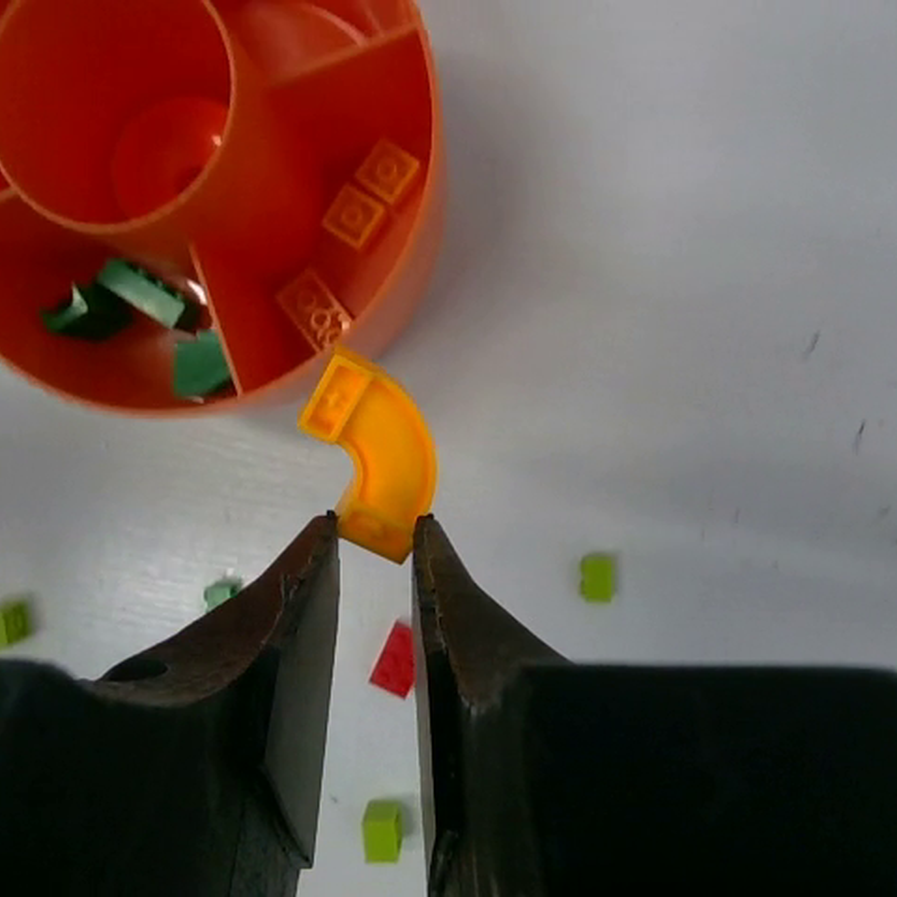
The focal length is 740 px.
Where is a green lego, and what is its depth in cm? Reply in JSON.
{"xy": [384, 813], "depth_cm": 28.2}
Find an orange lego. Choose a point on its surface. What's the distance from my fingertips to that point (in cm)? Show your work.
Where the fingertips would meet: pixel (375, 535), depth ≈ 14.9 cm
Orange lego: pixel (309, 303), depth ≈ 24.6 cm
Ahead = object depth - fingertip depth = 24.6 - 14.9 = 9.7 cm
Right of the fingertips ≈ -2.6 cm
Down from the fingertips ≈ -6.6 cm
Straight-line distance = √(ahead² + right² + down²) = √(9.7² + (-2.6)² + (-6.6)²) = 12.0 cm
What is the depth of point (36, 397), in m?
0.297
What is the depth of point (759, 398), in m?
0.266
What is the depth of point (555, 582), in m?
0.277
